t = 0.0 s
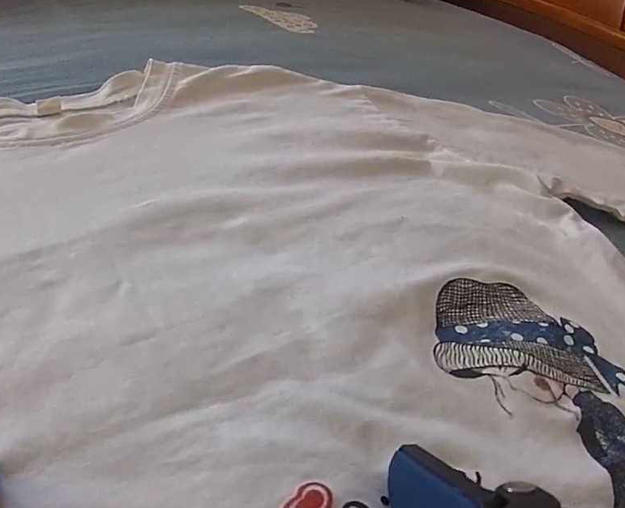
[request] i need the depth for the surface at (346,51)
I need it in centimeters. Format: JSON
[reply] {"estimate_cm": 54.6}
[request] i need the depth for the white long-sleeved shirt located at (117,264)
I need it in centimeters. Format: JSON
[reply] {"estimate_cm": 21.0}
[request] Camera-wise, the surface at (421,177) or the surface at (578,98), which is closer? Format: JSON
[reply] {"estimate": "surface at (421,177)"}
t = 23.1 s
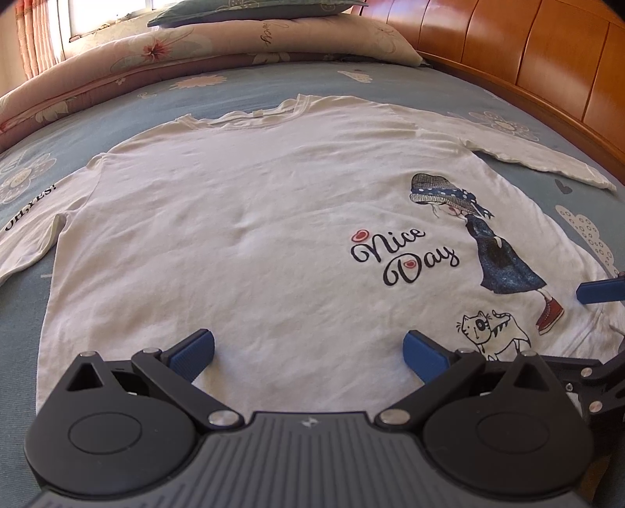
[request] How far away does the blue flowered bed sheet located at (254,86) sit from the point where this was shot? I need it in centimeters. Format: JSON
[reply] {"estimate_cm": 51.7}
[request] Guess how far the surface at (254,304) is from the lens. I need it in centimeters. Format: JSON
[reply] {"estimate_cm": 16.6}
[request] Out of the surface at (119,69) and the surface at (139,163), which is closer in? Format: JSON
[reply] {"estimate": "surface at (139,163)"}
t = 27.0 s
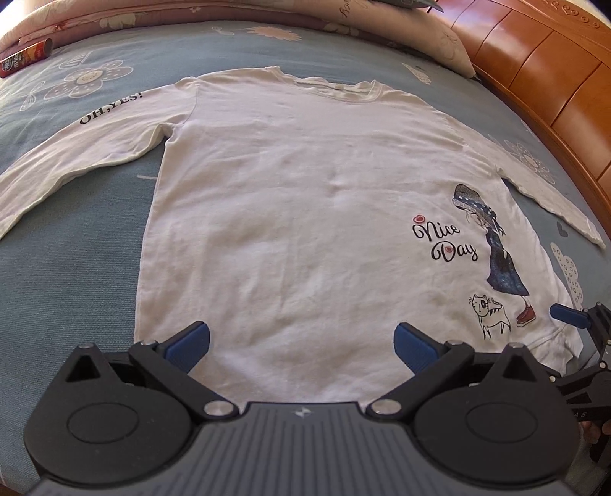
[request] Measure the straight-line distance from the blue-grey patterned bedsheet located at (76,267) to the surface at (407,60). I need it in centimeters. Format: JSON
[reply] {"estimate_cm": 96.2}
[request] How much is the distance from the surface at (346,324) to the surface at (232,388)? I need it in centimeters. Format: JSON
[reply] {"estimate_cm": 8.7}
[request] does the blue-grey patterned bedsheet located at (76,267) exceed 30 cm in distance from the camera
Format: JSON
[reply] {"estimate": false}
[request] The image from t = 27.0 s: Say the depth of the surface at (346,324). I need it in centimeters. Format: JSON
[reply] {"estimate_cm": 18.9}
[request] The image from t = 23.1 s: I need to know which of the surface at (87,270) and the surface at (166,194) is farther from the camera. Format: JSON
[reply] {"estimate": "surface at (166,194)"}
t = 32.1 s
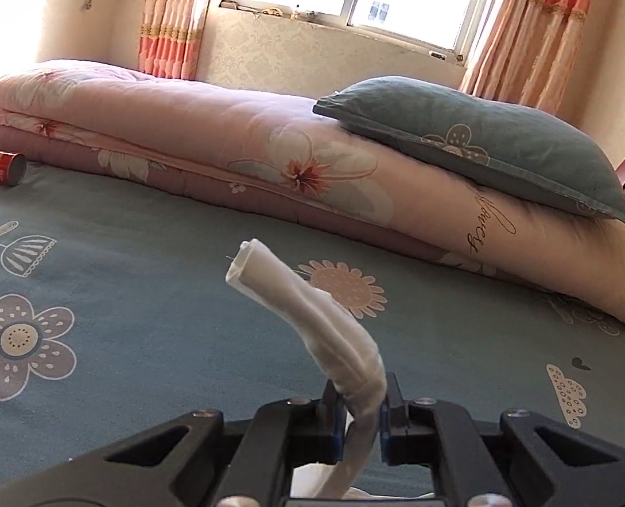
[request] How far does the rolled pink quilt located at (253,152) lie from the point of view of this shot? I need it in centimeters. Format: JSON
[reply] {"estimate_cm": 76.1}
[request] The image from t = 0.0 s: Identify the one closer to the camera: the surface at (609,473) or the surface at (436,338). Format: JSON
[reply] {"estimate": "surface at (609,473)"}
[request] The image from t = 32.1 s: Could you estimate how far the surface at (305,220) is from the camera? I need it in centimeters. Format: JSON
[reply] {"estimate_cm": 81.1}
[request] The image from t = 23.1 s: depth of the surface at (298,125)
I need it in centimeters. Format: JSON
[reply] {"estimate_cm": 35.3}
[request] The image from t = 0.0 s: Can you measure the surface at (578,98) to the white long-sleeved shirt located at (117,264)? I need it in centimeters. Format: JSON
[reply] {"estimate_cm": 57.7}
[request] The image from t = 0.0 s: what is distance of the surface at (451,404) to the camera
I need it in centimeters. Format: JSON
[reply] {"estimate_cm": 18.0}
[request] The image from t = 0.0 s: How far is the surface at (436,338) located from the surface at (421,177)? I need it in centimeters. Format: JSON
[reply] {"estimate_cm": 13.1}
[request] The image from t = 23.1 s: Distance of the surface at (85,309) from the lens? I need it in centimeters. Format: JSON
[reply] {"estimate_cm": 15.1}
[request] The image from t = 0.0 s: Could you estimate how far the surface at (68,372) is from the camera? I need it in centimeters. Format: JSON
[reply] {"estimate_cm": 16.2}
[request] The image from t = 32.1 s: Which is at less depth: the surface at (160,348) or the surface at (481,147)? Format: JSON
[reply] {"estimate": "surface at (160,348)"}
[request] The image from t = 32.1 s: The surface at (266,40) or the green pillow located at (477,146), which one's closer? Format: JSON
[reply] {"estimate": "green pillow located at (477,146)"}
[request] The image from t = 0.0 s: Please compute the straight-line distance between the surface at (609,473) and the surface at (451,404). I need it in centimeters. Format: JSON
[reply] {"estimate_cm": 5.8}
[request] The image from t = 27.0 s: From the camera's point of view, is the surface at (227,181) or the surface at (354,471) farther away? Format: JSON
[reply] {"estimate": "surface at (227,181)"}
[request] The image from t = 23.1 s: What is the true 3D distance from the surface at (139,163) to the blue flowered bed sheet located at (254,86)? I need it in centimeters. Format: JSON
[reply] {"estimate_cm": 35.5}
